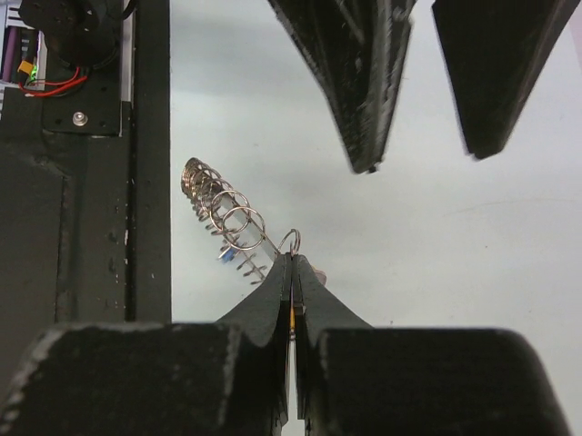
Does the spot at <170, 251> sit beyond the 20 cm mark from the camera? yes
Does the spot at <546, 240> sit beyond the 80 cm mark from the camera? no
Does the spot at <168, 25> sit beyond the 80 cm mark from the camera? no
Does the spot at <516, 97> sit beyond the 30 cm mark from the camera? no
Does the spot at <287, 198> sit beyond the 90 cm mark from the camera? no
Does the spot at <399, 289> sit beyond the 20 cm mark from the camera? yes
